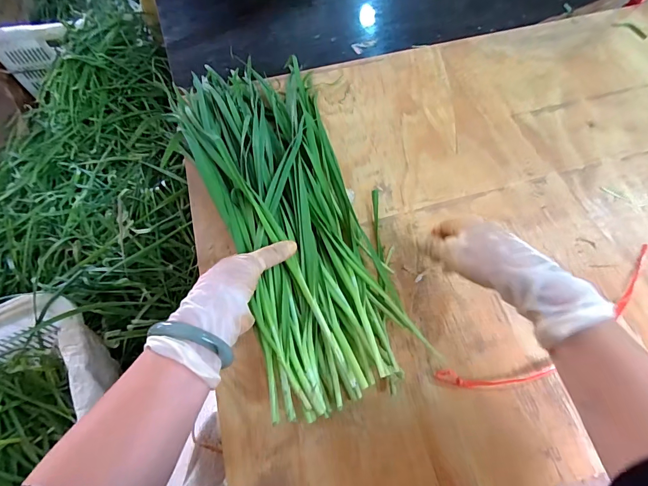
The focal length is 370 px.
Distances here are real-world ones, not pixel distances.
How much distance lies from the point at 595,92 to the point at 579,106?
4.6 cm

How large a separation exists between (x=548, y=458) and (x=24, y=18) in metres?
1.724

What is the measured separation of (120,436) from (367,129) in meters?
0.459

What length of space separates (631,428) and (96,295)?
736mm

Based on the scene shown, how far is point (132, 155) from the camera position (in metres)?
0.766

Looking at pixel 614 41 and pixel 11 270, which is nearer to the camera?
pixel 614 41

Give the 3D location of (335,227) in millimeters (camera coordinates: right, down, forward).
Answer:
(13, -18, 423)

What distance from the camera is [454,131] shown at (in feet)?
1.748

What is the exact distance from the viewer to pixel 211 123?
51.4 cm

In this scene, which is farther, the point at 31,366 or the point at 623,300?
the point at 31,366

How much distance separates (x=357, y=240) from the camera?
0.433 meters

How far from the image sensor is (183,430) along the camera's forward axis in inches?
10.47

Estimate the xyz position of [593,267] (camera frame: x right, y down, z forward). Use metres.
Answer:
(0.314, 0.029, 0.431)

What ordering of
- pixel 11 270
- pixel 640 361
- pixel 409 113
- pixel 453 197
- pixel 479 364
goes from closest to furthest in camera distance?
pixel 640 361 < pixel 479 364 < pixel 453 197 < pixel 409 113 < pixel 11 270

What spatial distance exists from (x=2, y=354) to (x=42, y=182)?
378mm

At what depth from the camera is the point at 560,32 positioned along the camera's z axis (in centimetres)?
63.8

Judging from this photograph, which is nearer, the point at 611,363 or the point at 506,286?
the point at 611,363

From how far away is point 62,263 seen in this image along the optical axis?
0.727 meters

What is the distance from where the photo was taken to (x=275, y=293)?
357 millimetres

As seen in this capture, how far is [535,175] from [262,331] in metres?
0.411

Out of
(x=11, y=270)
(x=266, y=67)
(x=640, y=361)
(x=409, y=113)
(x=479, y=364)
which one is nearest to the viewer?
(x=640, y=361)

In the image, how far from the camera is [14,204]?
33.11 inches

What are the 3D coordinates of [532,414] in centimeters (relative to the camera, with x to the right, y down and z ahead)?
(20.1, 16.6, 35.6)
